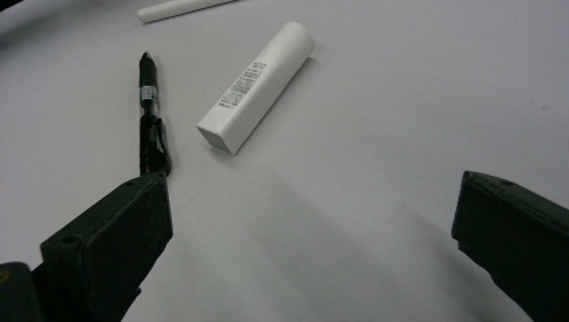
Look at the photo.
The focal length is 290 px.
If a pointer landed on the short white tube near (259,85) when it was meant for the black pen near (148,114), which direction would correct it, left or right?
Left
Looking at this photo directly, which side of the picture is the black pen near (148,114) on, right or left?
Left
